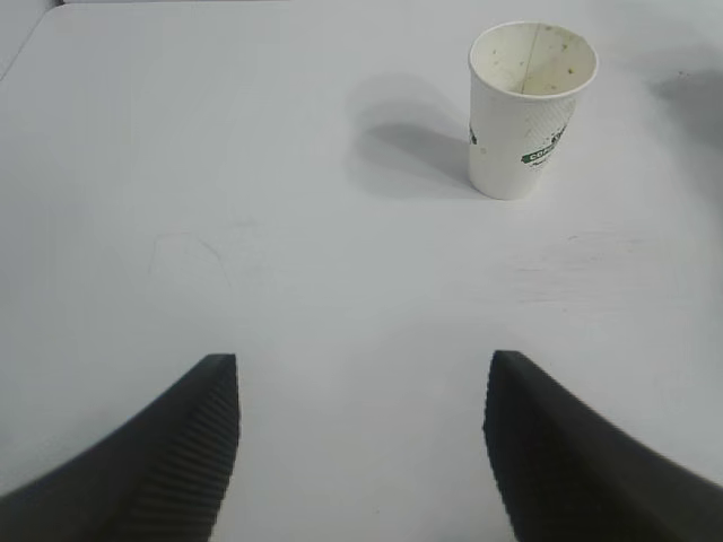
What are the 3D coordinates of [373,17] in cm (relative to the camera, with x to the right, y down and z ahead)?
(0.6, -26.5, 65.1)

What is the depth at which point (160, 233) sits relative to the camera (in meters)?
0.47

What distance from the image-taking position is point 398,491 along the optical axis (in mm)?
349

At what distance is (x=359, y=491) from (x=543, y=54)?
0.34 metres

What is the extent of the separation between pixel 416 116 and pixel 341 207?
0.13m

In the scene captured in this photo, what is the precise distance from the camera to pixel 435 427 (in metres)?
0.37

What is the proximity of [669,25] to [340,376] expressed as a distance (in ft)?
1.75

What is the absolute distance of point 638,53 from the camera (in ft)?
1.99

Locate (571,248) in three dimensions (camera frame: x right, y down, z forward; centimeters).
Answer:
(15.8, -0.5, 45.6)

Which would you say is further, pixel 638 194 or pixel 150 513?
pixel 638 194

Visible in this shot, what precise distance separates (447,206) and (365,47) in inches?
9.17

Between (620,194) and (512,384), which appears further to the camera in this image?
(620,194)

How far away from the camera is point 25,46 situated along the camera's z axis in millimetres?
629

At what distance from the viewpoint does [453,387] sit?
388mm

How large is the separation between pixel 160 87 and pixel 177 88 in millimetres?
17

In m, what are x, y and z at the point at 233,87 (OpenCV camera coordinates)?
(-0.134, -0.167, 0.580)

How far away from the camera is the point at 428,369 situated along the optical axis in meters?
0.40

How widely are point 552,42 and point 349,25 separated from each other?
0.907ft

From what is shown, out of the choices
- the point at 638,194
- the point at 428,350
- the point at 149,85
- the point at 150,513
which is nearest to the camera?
the point at 150,513

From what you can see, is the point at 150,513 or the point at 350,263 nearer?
the point at 150,513

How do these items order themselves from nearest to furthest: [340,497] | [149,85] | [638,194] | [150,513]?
[150,513], [340,497], [638,194], [149,85]

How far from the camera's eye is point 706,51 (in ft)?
1.98

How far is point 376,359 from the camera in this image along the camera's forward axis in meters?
0.40
